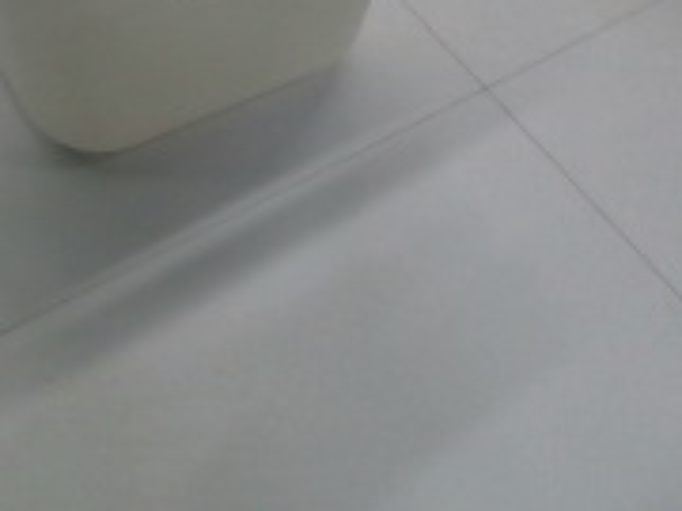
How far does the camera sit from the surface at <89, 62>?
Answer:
15.3 centimeters
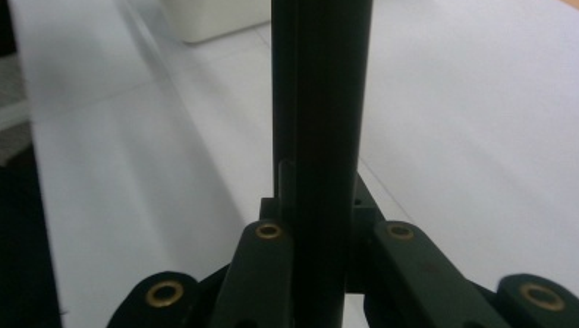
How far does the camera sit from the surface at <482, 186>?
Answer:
21.7 centimeters
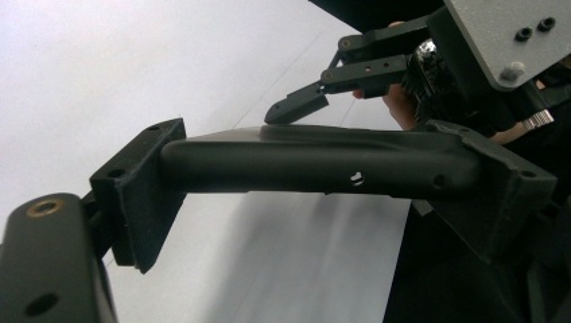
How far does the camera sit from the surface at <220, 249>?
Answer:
22.8 centimeters
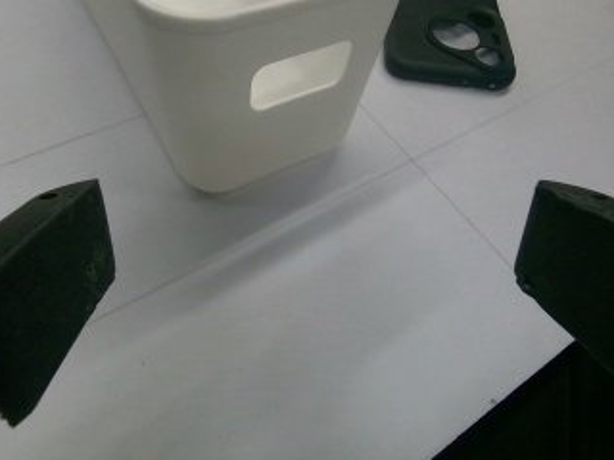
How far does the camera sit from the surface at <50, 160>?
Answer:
19.3 centimeters
